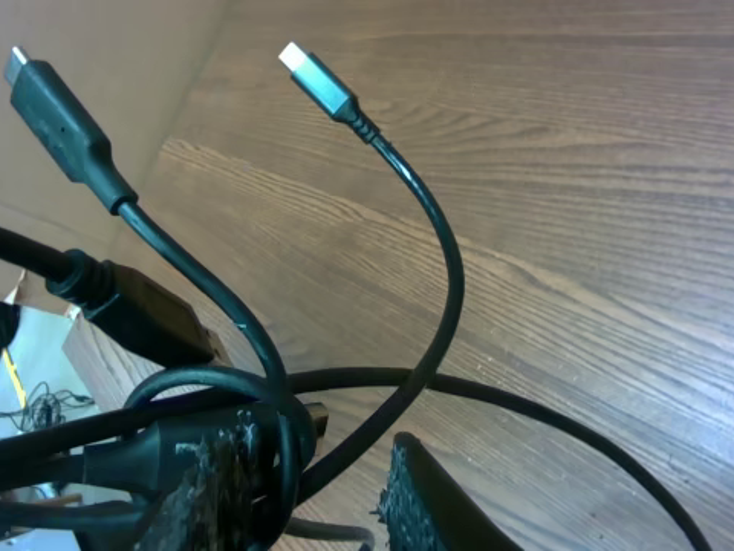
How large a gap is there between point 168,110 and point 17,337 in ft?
10.043

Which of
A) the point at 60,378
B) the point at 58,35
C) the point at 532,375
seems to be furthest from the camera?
the point at 60,378

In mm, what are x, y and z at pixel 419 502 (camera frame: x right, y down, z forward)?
(7, 32, 70)

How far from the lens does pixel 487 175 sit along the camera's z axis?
0.469 m

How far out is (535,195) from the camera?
43.7 cm

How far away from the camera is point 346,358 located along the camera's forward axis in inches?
19.37

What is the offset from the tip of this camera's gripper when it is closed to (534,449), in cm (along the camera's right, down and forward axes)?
(13.1, 9.3, 28.0)

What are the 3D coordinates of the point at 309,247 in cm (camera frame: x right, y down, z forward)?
(-6.7, -3.3, 56.9)

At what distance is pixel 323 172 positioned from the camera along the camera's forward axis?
1.951 ft

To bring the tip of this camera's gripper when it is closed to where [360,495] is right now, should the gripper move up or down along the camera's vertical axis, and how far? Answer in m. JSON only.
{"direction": "down", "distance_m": 0.160}

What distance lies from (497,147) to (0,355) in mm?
3799

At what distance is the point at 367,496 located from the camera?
1.427ft

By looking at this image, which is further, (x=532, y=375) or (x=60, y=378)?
(x=60, y=378)

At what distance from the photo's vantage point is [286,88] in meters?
0.693

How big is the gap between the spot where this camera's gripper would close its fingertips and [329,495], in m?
0.400

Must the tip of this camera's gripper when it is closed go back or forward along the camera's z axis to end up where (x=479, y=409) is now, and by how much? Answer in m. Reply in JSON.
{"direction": "forward", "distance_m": 0.312}

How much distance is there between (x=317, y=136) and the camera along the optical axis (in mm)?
620

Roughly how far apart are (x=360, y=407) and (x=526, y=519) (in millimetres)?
166

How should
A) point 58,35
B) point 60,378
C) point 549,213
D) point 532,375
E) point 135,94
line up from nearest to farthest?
point 532,375
point 549,213
point 58,35
point 135,94
point 60,378

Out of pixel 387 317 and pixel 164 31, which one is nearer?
pixel 387 317

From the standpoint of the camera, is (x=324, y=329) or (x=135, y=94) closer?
(x=324, y=329)

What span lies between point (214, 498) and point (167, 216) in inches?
30.53

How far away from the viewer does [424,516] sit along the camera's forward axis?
0.222 ft

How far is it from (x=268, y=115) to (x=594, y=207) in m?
0.465

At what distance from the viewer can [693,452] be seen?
326 mm

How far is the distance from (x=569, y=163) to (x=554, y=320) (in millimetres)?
136

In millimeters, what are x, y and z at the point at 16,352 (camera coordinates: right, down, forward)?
(-2287, 505, 3032)
